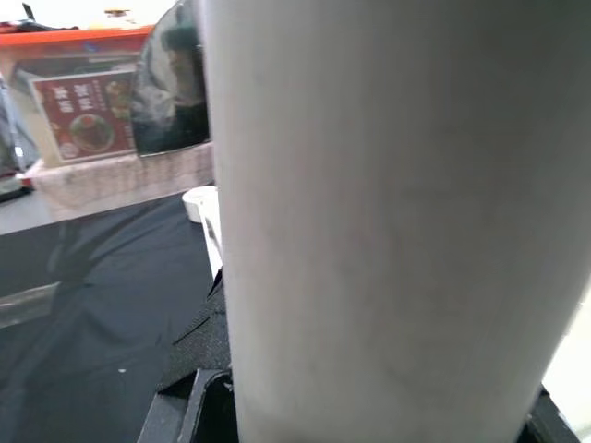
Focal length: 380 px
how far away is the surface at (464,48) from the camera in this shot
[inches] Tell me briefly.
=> From the lens, the surface at (464,48) is about 1.5 inches away.
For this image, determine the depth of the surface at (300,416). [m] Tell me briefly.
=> From the viewpoint of this photo, the surface at (300,416) is 0.058 meters away.
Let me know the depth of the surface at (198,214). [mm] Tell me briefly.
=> The distance between the lens and the surface at (198,214) is 486 millimeters.
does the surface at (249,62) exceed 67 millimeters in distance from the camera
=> no
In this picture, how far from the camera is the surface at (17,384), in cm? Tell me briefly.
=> The distance from the camera to the surface at (17,384) is 29.5 centimeters.
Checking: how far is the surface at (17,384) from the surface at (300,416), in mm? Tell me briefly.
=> The surface at (17,384) and the surface at (300,416) are 341 millimeters apart.
